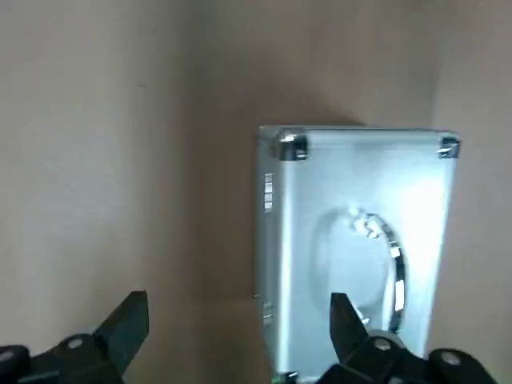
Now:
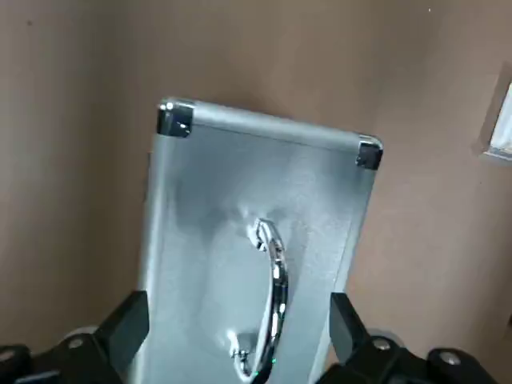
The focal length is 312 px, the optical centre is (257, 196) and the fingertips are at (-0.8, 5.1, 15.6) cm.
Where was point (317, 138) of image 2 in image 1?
[405, 141]
